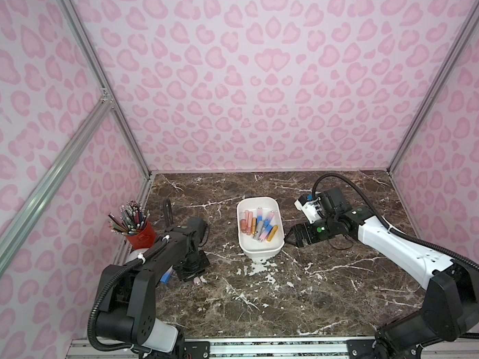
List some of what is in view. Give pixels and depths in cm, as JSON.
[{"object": "bundle of coloured pencils", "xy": [133, 218], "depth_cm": 88.6}]
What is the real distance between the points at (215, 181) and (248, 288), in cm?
53.3
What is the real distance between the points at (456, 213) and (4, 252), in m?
1.280
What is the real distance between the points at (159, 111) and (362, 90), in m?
0.795
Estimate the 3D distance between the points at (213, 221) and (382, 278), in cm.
66.2
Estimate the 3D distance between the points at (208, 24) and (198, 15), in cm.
3.8
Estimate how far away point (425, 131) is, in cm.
105.0
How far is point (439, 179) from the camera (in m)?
0.976
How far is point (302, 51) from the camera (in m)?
0.877
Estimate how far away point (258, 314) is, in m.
0.828
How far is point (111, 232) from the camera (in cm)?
84.6
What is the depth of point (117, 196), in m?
1.052
